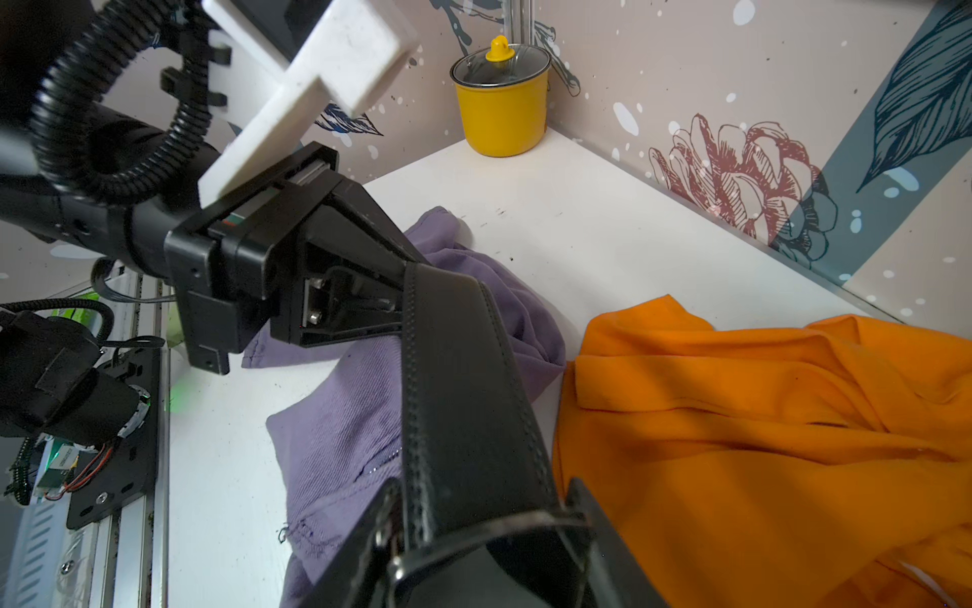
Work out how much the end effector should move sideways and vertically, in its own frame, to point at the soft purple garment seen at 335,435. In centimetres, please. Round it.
Left: 8 cm; down: 5 cm
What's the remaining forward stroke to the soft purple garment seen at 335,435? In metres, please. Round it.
0.07 m
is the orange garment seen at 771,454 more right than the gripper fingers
Yes
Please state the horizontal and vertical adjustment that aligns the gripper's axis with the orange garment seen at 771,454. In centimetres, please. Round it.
Right: 21 cm; down: 12 cm
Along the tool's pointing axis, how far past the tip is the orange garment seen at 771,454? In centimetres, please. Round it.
12 cm
